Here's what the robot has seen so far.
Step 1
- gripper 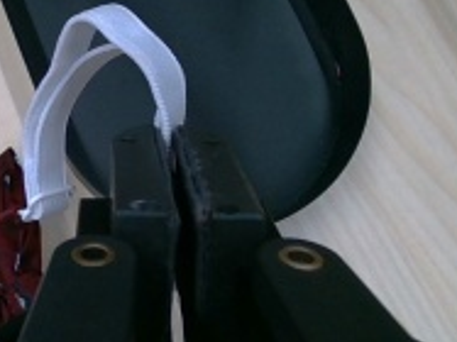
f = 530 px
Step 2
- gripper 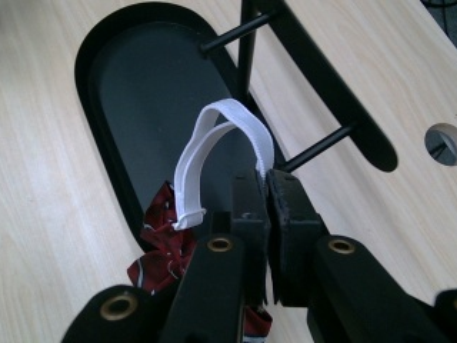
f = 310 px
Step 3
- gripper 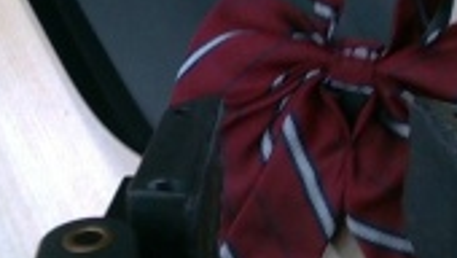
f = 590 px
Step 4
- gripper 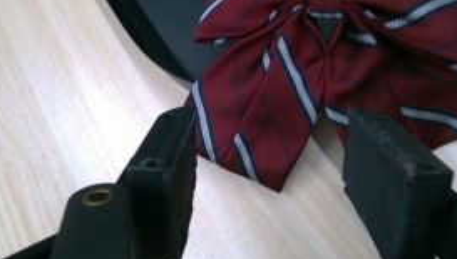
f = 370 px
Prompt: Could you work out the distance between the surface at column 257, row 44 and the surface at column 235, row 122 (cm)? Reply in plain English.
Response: The segment joining the surface at column 257, row 44 and the surface at column 235, row 122 has a length of 3.9 cm.

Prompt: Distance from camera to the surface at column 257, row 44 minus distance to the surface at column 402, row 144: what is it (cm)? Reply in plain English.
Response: Measured from the camera, the surface at column 257, row 44 sits behind the surface at column 402, row 144 by 9.4 cm.

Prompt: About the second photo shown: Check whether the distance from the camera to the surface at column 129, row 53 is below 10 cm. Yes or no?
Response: No.

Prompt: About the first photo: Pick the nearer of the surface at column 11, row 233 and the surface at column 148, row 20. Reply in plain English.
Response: Of the surface at column 11, row 233 and the surface at column 148, row 20, the camera is closer to the surface at column 11, row 233.

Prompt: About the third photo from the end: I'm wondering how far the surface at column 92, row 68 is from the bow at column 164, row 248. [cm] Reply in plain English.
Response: The segment joining the bow at column 164, row 248 and the surface at column 92, row 68 has a length of 21.9 cm.

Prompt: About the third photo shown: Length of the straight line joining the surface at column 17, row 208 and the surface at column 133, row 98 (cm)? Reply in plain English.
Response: Measured point to point, the surface at column 17, row 208 and the surface at column 133, row 98 are 6.7 cm apart.

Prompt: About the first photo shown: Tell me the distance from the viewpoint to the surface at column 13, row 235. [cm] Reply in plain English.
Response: From the lens, the surface at column 13, row 235 is about 23.2 cm away.

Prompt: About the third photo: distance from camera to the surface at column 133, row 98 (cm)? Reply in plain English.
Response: The surface at column 133, row 98 appears at a camera distance of 25.0 cm.

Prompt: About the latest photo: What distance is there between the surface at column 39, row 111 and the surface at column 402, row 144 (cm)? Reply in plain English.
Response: Straight-line distance, the surface at column 39, row 111 to the surface at column 402, row 144: 22.3 cm.

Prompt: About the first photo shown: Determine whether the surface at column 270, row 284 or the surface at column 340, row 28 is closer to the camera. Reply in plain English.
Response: Of the surface at column 270, row 284 and the surface at column 340, row 28, the lower depth value goes to the surface at column 270, row 284.

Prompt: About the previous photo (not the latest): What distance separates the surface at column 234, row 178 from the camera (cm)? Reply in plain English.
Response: The surface at column 234, row 178 has a depth from the camera of 20.1 cm.

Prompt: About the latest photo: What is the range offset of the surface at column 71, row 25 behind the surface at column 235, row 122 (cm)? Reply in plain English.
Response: The additional distance from the camera to the surface at column 71, row 25, beyond the surface at column 235, row 122, is 6.6 cm.

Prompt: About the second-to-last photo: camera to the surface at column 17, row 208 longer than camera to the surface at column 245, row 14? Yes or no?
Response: Yes.

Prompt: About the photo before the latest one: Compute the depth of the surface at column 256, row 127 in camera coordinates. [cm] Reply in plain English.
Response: In camera coordinates, the surface at column 256, row 127 has a depth of 20.0 cm.

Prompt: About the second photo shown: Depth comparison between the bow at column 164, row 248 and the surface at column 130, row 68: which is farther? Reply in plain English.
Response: Of the two, the bow at column 164, row 248 and the surface at column 130, row 68, the farther is the surface at column 130, row 68.

